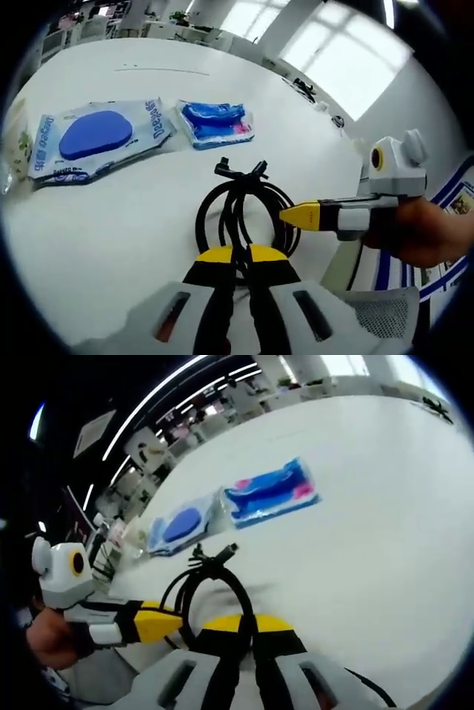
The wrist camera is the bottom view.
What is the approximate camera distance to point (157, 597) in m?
0.232

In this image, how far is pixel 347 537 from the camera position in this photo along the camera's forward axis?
13.7 centimetres

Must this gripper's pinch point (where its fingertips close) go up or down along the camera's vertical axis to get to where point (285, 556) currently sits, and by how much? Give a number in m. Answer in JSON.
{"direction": "up", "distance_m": 0.037}

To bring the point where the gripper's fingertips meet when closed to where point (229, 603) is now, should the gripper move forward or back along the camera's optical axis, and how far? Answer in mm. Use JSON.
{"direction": "forward", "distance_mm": 37}

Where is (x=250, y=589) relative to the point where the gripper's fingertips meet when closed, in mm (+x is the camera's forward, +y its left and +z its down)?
(35, 5, -1)

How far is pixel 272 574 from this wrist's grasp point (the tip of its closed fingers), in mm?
41

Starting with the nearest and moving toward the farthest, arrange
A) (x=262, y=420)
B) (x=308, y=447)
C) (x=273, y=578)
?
1. (x=273, y=578)
2. (x=308, y=447)
3. (x=262, y=420)

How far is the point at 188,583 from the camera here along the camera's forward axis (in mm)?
143

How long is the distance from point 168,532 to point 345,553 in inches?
12.86

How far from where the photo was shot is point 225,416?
2.049 m

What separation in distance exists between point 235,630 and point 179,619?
0.248 feet

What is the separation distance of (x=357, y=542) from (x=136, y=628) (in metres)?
0.225

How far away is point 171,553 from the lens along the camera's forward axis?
0.280m

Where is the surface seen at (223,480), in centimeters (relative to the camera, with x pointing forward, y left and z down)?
(35.2, 4.7, -14.0)

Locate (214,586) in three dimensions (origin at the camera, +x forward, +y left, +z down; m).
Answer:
(0.189, 0.037, 0.059)

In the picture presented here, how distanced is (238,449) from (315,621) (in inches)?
20.01

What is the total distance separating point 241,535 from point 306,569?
0.103m

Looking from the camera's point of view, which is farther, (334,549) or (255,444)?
(255,444)

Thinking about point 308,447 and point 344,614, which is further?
point 308,447

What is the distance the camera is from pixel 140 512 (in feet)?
11.649

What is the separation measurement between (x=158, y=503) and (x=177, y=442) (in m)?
2.495

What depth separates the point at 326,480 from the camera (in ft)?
0.638

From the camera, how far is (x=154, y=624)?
0.352 feet

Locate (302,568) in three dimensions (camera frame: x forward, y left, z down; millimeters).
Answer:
(147, -59, 29)

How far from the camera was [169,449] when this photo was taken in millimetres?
2268

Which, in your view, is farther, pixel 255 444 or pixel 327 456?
pixel 255 444

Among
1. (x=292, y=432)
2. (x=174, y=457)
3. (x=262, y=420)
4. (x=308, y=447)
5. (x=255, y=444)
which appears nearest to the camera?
(x=308, y=447)
